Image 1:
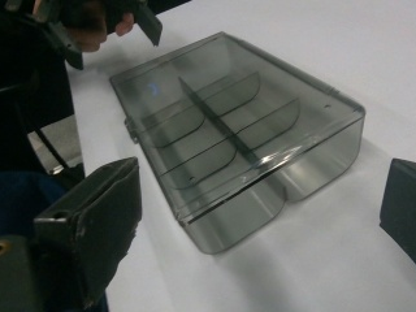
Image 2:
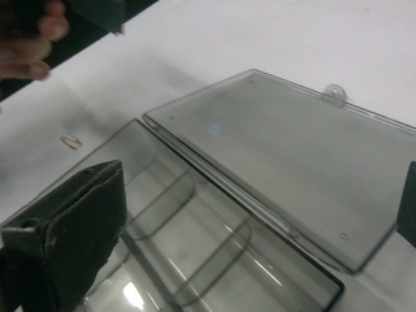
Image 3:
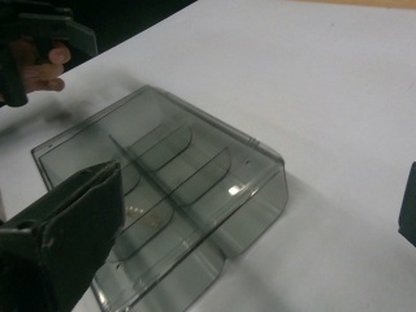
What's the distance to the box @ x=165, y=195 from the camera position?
roughly 220 mm
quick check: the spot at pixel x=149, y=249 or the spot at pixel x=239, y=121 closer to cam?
the spot at pixel x=149, y=249
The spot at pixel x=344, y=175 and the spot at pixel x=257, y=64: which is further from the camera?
the spot at pixel x=257, y=64
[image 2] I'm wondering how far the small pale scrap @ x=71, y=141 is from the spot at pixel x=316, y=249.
roughly 280 mm
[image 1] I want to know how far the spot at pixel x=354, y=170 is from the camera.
roughly 186 mm
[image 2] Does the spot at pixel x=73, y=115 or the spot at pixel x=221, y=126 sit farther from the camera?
the spot at pixel x=73, y=115
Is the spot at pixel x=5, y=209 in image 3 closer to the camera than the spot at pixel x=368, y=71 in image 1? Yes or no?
no
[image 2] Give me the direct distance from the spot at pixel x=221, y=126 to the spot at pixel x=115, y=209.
roughly 182 mm
